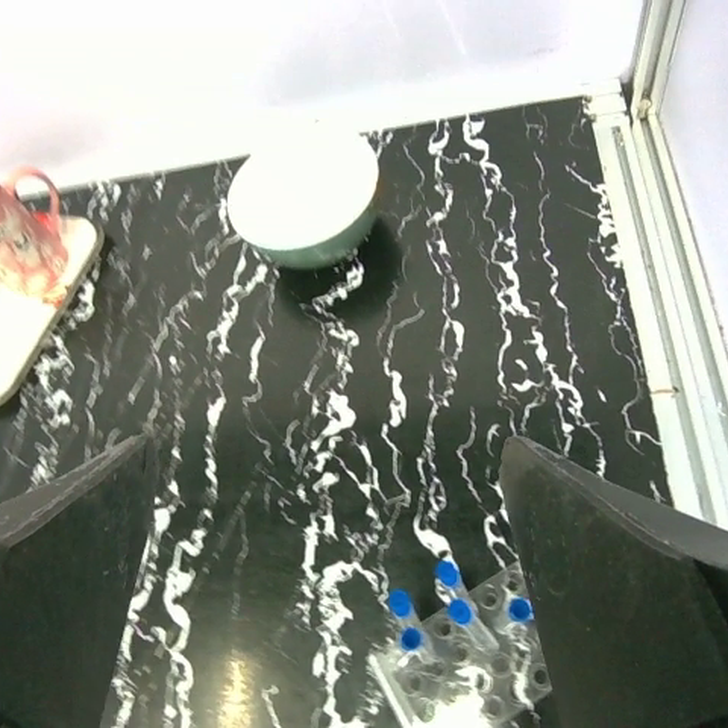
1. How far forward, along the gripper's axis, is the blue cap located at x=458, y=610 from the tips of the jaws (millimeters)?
around 38 mm
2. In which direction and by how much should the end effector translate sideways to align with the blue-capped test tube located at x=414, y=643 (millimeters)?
51 mm right
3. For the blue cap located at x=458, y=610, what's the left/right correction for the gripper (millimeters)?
77 mm right
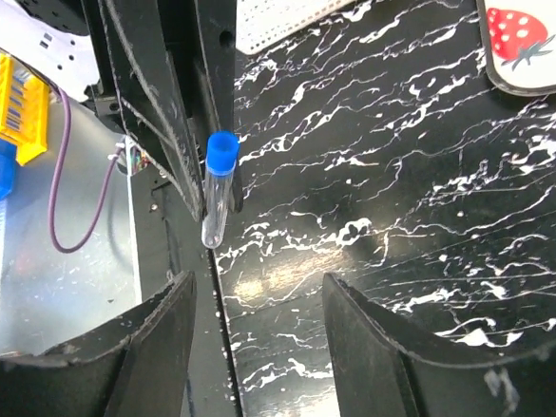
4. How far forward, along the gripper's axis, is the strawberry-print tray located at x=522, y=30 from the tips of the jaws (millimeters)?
around 342 mm
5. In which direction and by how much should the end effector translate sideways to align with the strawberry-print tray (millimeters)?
284 mm right
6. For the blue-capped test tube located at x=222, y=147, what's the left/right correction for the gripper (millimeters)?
14 mm left
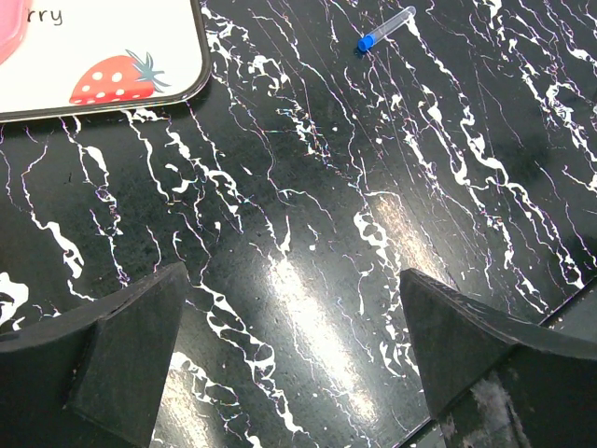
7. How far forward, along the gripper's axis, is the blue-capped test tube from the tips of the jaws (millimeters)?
around 328 mm
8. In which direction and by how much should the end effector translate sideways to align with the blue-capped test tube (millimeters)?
76 mm right
